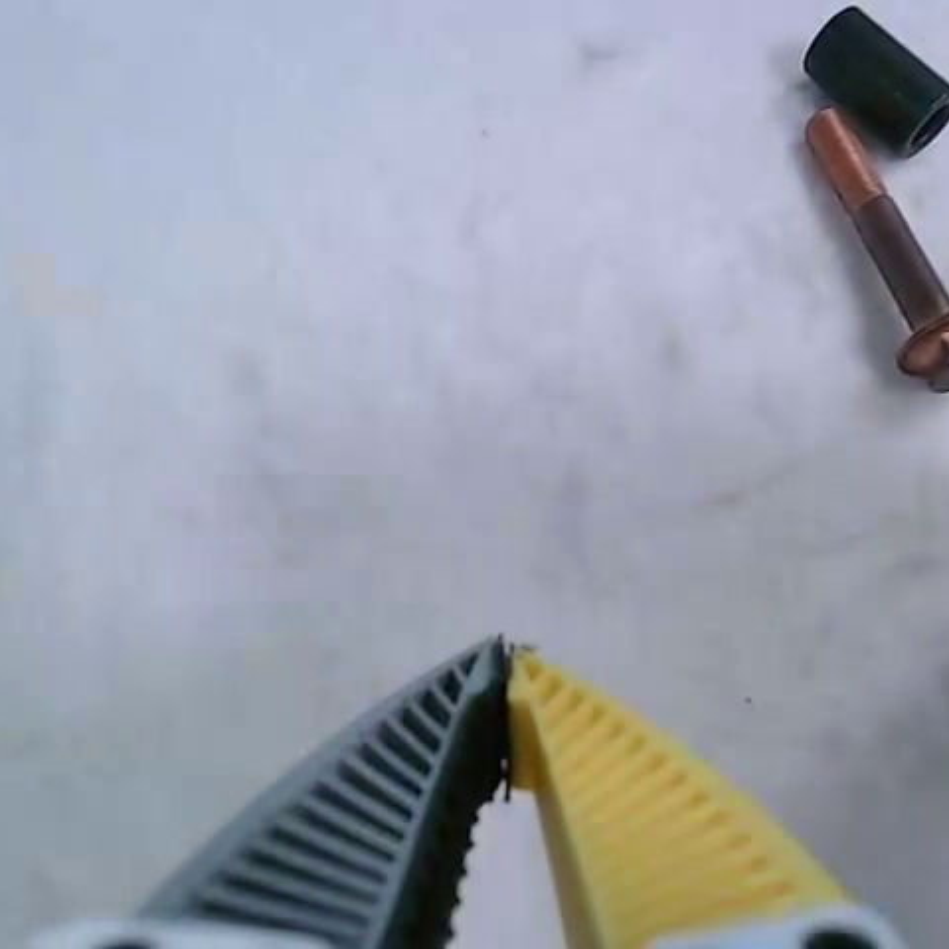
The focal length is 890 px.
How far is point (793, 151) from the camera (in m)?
0.208
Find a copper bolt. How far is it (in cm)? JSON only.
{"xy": [902, 246], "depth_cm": 19.1}
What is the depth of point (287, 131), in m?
0.212
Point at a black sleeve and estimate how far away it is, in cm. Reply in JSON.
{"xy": [878, 82], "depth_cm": 20.3}
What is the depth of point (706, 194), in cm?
20.2
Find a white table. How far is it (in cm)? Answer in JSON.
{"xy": [287, 356], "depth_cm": 19.0}
